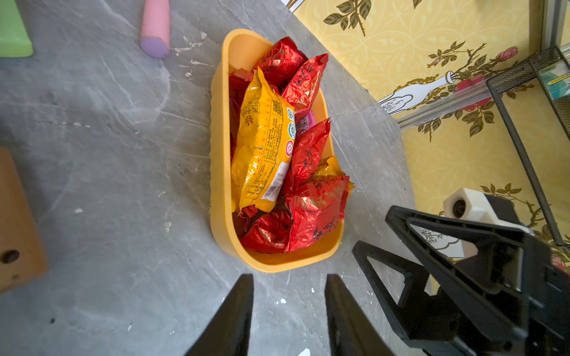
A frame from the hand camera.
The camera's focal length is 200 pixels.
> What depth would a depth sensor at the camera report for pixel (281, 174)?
roughly 18.9 centimeters
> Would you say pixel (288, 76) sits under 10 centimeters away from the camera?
nope
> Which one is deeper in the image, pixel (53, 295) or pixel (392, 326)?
pixel (392, 326)
